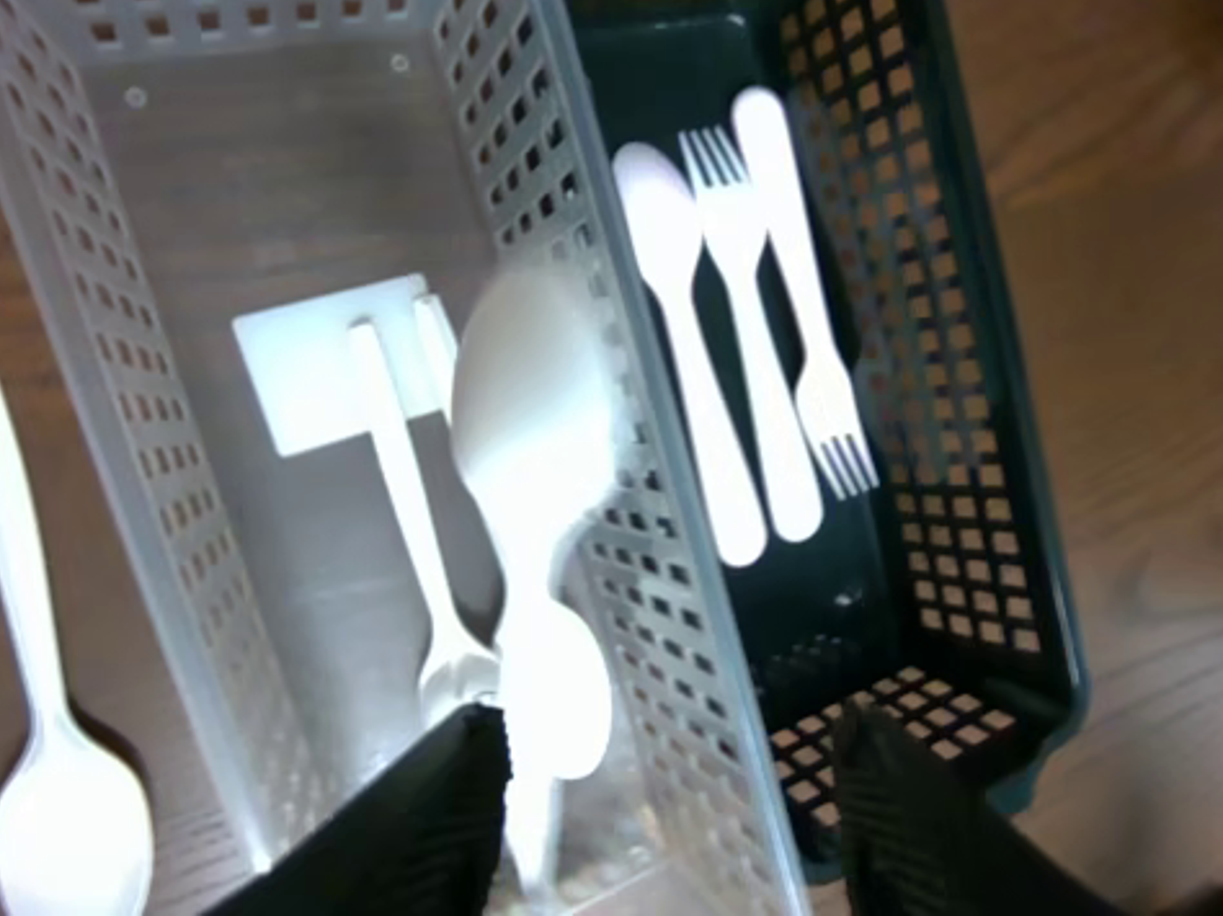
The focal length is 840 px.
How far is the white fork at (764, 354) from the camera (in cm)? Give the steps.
Actual size ≈ 15.7 cm
Endpoints: (710, 131), (808, 535)
Size in the image = sqrt((808 - 710)^2 + (535 - 131)^2) = 416 px
Depth = focal length * actual size / size in the image = 840 * 15.7 / 416 = 31.7 cm
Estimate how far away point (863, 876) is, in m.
0.082
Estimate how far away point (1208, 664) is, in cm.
43.1
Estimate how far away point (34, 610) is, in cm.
23.9
